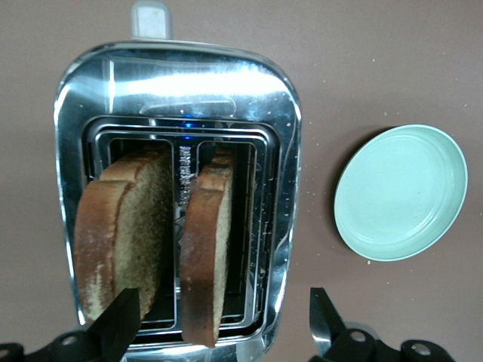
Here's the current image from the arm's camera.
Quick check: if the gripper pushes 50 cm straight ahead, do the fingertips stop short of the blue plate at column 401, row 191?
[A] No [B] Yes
[A] No
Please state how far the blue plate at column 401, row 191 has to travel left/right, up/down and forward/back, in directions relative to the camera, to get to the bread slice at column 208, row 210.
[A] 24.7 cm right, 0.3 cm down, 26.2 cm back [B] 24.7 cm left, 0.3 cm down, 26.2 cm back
[B] 24.7 cm left, 0.3 cm down, 26.2 cm back
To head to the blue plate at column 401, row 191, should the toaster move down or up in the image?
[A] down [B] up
[A] down
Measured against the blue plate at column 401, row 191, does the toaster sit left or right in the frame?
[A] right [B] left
[B] left
